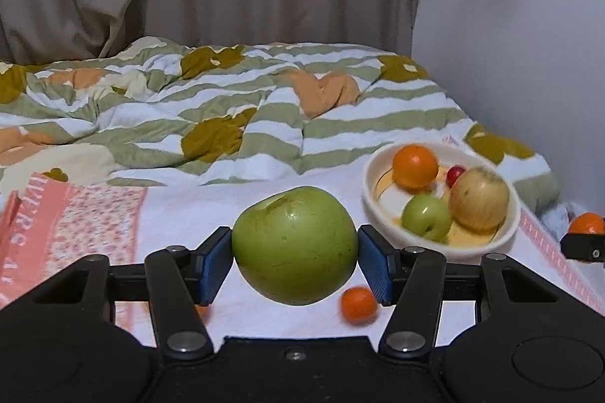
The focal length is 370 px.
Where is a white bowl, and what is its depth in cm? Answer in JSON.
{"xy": [379, 163], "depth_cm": 45.8}
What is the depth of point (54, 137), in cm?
79.1
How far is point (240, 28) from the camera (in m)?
1.442
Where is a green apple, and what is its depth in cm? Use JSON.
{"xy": [294, 244], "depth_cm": 12.8}
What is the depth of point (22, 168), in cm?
65.6
